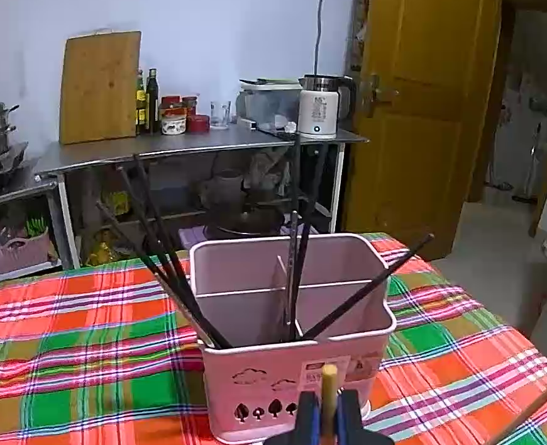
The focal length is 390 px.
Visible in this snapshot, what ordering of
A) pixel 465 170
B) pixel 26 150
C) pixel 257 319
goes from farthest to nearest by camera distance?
1. pixel 465 170
2. pixel 26 150
3. pixel 257 319

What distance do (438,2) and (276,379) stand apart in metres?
1.779

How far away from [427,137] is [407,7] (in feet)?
2.083

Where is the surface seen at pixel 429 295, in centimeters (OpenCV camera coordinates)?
(21.0, 9.4, 48.5)

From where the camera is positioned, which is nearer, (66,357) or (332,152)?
(66,357)

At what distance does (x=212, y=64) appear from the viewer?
5.125 feet

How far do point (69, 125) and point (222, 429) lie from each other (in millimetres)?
1464

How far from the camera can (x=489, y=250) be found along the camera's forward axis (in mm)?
2291

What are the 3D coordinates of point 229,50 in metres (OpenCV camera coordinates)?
(-0.205, -0.753, 1.566)

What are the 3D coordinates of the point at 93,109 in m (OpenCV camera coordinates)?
(-0.717, -0.473, 1.383)

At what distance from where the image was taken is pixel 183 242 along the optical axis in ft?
4.912

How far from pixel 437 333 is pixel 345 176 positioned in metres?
1.309

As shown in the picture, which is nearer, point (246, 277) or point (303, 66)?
point (246, 277)

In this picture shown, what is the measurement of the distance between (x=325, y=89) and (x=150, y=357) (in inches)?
47.07

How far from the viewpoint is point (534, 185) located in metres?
3.329

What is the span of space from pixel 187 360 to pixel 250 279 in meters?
0.117

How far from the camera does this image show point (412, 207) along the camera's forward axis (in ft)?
6.078

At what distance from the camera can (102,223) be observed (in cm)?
147.2

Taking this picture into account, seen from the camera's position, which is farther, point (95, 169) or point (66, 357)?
point (95, 169)

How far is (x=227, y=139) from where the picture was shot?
4.459 ft

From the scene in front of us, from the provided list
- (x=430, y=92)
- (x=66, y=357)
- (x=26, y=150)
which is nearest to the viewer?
(x=66, y=357)

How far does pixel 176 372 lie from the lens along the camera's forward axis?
13.74 inches

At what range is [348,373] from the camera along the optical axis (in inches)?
10.95
